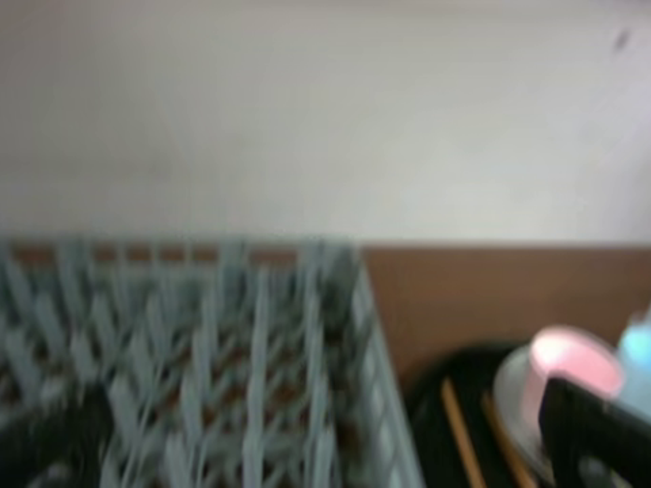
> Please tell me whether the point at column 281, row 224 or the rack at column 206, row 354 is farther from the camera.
The point at column 281, row 224, by depth.
